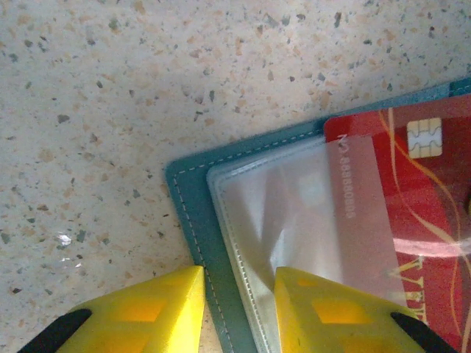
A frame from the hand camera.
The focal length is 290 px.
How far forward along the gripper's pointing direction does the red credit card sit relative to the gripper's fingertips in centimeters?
1.1 centimetres.
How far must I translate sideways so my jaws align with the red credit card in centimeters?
Right by 5.2 centimetres.
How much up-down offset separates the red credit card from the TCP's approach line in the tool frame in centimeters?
Up by 4.5 centimetres.
